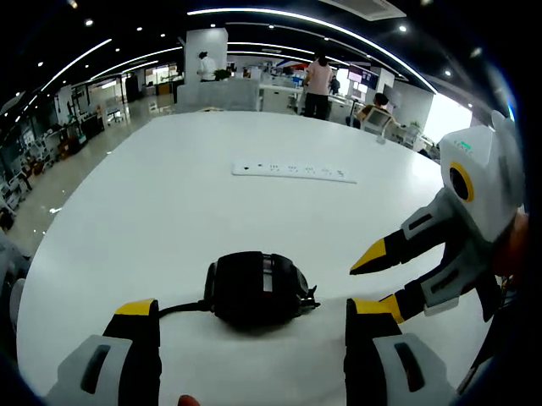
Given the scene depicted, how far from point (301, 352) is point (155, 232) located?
25.2cm

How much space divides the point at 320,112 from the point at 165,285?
123.89 inches

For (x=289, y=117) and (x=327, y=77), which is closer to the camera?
(x=289, y=117)

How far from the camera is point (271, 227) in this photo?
0.880 ft

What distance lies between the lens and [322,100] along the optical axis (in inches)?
92.70

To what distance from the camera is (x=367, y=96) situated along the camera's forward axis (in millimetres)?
2580

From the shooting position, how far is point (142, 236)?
230 mm

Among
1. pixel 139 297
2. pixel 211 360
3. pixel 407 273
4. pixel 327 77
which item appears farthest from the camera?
pixel 327 77

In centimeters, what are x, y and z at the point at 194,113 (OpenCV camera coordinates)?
(-32.1, -49.4, 73.8)

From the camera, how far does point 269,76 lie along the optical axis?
4.327m

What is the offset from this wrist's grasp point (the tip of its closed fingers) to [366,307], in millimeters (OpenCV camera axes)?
(57, -6, -37)

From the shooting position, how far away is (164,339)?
0.455 ft

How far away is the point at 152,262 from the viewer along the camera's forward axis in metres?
0.203

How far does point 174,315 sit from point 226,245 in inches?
4.55

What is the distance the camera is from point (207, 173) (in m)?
0.355

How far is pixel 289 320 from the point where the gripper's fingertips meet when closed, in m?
0.085

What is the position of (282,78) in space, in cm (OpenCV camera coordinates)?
(66.1, -402.8, 415.1)

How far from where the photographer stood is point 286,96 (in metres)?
2.612

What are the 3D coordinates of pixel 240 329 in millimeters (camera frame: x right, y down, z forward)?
(-21, 122, 162)

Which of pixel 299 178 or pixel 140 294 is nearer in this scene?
pixel 140 294

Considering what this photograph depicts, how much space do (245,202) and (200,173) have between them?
130 mm

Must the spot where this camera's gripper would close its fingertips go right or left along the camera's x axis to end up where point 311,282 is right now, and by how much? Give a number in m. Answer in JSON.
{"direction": "right", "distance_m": 0.061}

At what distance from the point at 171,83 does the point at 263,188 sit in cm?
636.1

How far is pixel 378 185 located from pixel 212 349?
0.502 m

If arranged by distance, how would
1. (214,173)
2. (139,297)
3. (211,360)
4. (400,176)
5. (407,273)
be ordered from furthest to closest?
(400,176)
(214,173)
(407,273)
(139,297)
(211,360)

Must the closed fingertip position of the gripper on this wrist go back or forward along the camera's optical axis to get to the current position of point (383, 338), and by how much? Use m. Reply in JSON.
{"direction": "back", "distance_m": 0.065}

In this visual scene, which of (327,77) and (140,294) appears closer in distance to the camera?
(140,294)
